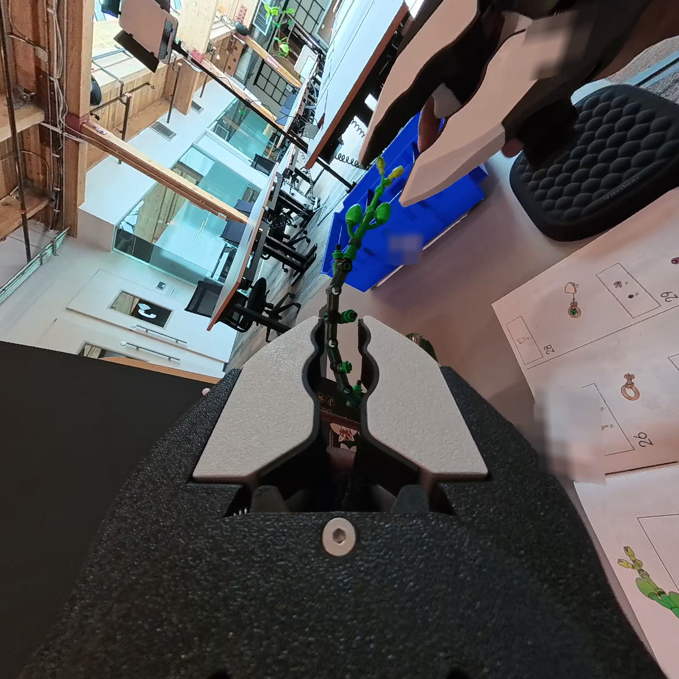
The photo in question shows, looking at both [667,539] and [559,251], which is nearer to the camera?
[667,539]

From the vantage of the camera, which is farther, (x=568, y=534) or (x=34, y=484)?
(x=34, y=484)

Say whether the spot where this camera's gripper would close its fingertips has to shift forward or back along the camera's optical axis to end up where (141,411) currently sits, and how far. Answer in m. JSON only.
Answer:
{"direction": "forward", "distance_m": 0.188}

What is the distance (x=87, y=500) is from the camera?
272 millimetres

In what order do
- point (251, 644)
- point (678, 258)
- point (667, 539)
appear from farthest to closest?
1. point (678, 258)
2. point (667, 539)
3. point (251, 644)

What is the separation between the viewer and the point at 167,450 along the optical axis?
0.069 meters

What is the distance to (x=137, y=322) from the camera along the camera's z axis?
15.042 ft

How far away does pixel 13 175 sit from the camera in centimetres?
366.6

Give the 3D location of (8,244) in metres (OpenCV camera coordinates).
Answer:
(-4.540, -1.307, 3.905)

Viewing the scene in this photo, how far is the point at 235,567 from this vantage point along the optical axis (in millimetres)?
46

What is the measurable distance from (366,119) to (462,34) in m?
1.693

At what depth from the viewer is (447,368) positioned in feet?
0.308

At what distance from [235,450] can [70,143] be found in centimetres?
560.7

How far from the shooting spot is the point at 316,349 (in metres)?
0.105

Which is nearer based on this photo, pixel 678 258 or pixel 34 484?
pixel 678 258

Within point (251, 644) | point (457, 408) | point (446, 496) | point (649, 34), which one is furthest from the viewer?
point (649, 34)

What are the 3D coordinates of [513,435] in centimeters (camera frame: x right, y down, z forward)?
(4.4, 2.4, 7.1)

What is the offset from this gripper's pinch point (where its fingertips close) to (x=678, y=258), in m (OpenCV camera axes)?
(0.260, -0.054, 0.075)

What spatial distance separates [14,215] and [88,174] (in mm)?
1351

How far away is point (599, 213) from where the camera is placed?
0.264 metres

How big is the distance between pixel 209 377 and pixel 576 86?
0.421m

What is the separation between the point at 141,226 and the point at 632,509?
6331mm

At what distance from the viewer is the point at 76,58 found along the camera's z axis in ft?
10.082

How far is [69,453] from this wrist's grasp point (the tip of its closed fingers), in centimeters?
33.0

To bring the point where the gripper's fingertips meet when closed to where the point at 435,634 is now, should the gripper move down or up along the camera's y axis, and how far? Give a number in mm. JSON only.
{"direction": "down", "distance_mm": 50}

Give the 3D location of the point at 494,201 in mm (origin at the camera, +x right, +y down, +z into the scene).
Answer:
(219, -195, 401)

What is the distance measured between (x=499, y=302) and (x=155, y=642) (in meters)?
0.372
